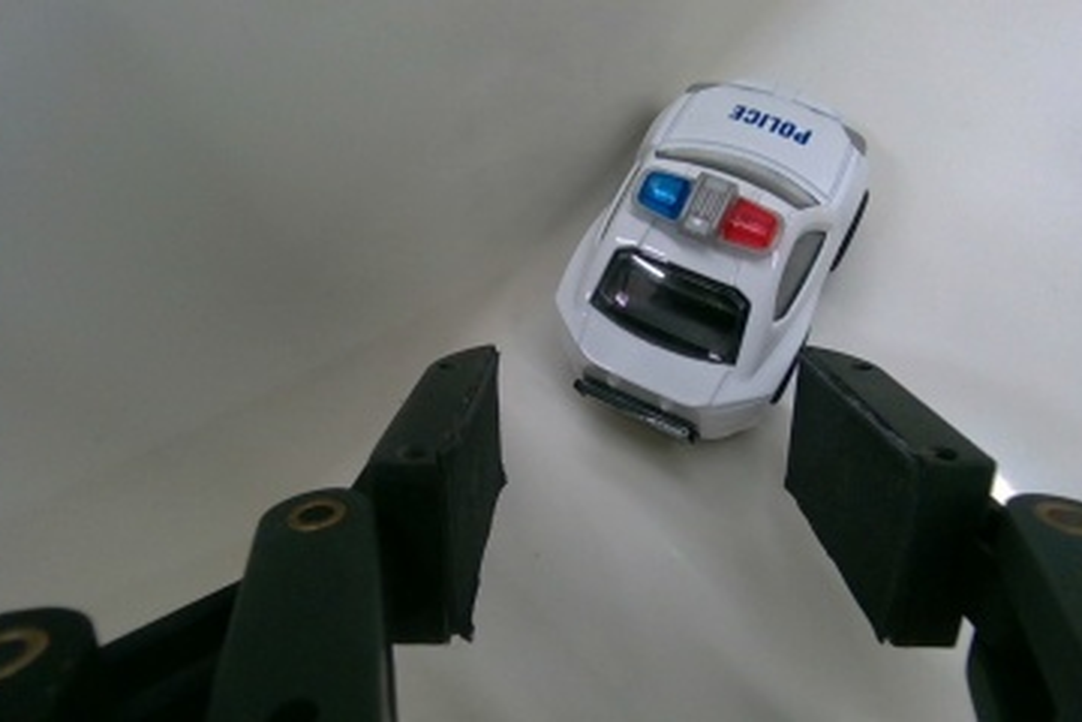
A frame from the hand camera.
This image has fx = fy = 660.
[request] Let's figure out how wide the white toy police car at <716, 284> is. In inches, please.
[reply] 1.4 in
